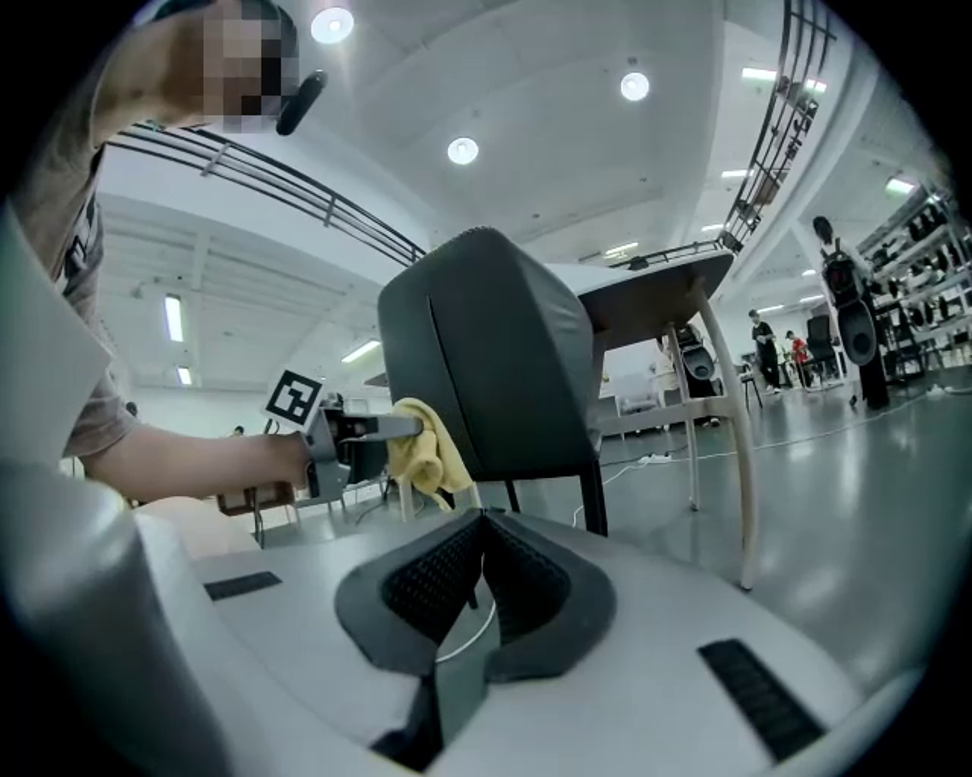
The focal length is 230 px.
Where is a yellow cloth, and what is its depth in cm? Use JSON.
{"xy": [430, 460], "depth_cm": 28.3}
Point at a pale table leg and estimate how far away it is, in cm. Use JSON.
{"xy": [673, 340], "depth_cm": 69.9}
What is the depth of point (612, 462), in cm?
177.6
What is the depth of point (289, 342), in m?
3.491
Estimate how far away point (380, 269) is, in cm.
251.0
